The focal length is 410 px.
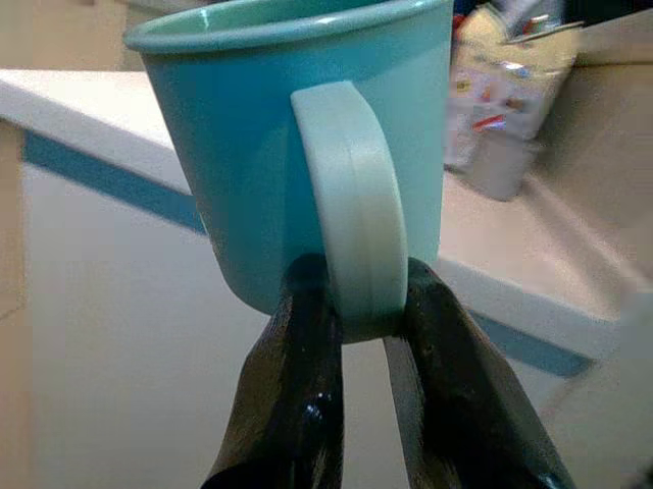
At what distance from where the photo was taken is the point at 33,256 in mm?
453

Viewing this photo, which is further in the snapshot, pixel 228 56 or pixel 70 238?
pixel 70 238

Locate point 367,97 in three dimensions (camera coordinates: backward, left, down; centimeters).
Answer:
(-8.4, -0.8, -2.9)

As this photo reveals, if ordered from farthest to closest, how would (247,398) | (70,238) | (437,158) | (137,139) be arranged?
(70,238), (137,139), (437,158), (247,398)

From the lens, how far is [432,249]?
13.1 centimetres

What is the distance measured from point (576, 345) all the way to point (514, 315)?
0.058m

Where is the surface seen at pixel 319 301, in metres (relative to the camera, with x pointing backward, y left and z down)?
(-0.075, 0.001, 0.011)

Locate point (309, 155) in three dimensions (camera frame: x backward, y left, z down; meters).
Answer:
(-0.069, 0.003, -0.014)

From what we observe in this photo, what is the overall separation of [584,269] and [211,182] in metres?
0.409

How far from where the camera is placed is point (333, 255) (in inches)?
2.71

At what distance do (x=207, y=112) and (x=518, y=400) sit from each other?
0.266 ft

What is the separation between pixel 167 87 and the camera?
94 mm

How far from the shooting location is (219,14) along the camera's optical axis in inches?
5.62

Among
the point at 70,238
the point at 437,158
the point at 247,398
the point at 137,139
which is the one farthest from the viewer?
the point at 70,238

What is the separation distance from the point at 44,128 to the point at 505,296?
42.3 cm

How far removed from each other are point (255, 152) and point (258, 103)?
0.012 meters

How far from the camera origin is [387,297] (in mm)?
72

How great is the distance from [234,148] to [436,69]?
0.051 metres

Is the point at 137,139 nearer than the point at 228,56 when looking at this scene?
No

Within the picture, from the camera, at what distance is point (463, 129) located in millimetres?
636

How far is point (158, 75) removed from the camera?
0.094m

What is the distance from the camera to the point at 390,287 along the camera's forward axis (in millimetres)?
71

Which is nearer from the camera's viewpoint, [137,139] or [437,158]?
[437,158]
